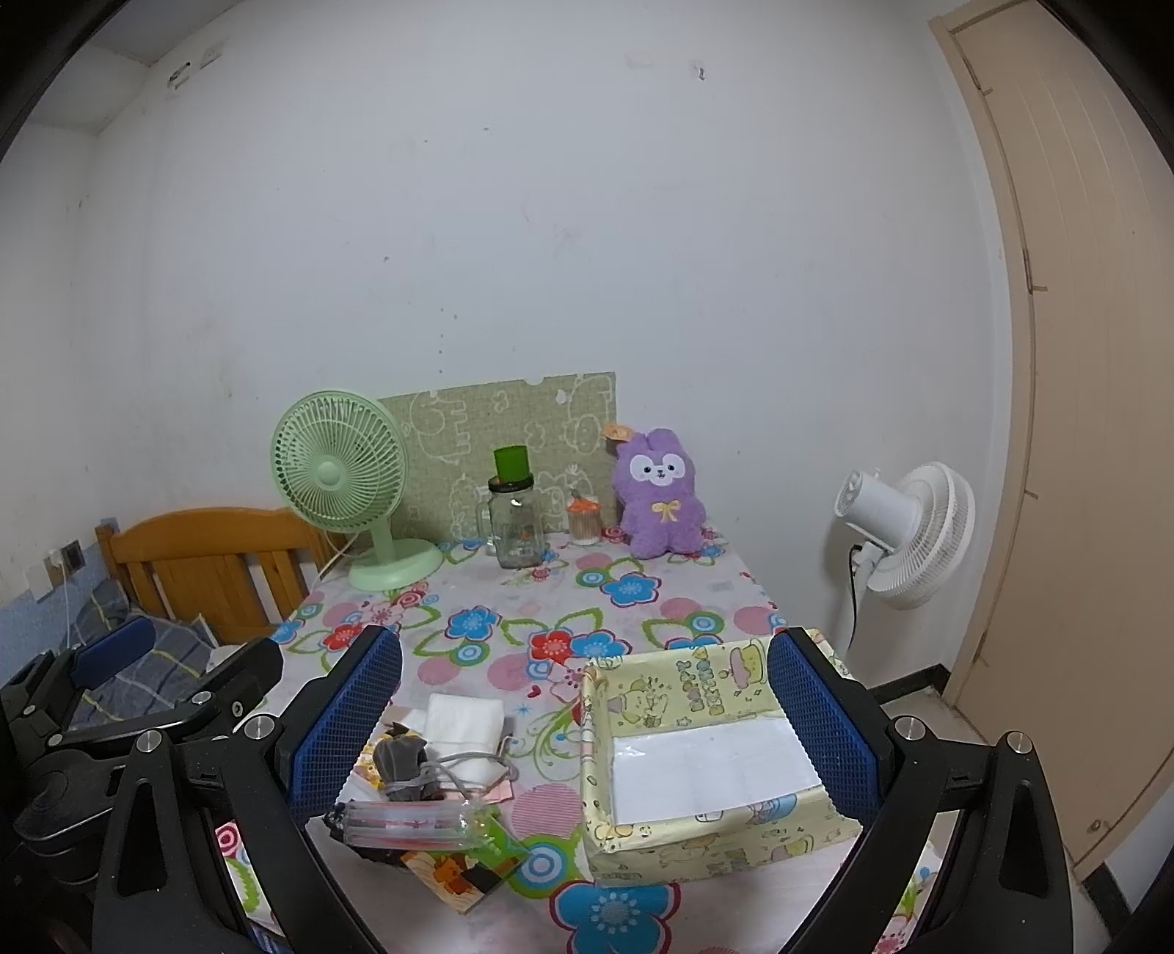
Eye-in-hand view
toward the pale yellow fabric box located at (670, 690), the camera-relative depth direction for the white fan: closer
Carrying the white cloth located at (462, 723) to the pale yellow fabric box located at (670, 690) means a horizontal move to the right in the frame.
direction to move the white cloth located at (462, 723) to reach the purple plush, left or right: right
Carrying the white fan to the purple plush means a horizontal move to the left in the frame.
Along the image's vertical axis, the white fan is displaced from the pale yellow fabric box located at (670, 690) in this direction: up.
toward the white cloth located at (462, 723), the camera-relative depth direction for the white fan: closer
